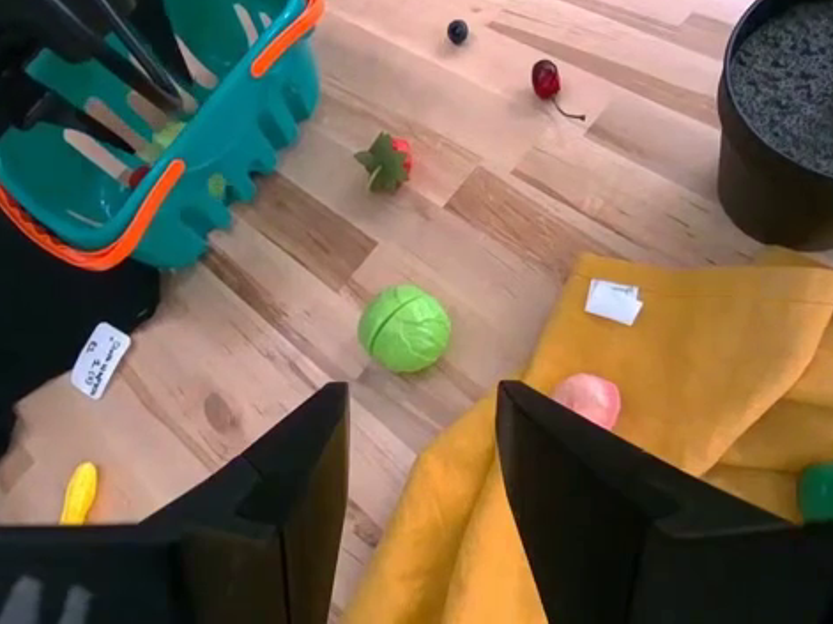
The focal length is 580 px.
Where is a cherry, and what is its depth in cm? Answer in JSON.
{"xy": [545, 76], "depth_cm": 37.4}
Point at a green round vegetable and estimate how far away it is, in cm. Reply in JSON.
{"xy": [402, 327], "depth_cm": 31.7}
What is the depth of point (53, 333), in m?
0.423
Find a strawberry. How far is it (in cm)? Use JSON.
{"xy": [386, 159], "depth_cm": 37.1}
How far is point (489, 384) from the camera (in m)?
0.334
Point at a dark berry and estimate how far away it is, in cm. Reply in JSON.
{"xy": [457, 30], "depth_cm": 41.9}
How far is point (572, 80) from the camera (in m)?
0.387
